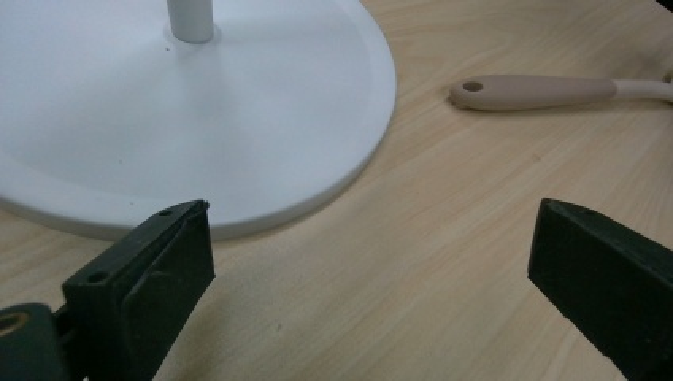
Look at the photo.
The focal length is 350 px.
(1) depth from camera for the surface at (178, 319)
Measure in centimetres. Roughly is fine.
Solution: Estimated at 8 cm.
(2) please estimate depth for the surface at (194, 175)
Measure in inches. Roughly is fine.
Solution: 5 in or so.
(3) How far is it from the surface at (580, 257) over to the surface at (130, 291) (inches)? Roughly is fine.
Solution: About 4 in apart.
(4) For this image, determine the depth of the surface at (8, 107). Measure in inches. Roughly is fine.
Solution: 5 in, roughly.
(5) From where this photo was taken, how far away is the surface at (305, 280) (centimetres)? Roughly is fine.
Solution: Maybe 13 cm.
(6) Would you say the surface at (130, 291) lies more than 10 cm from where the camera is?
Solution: nope
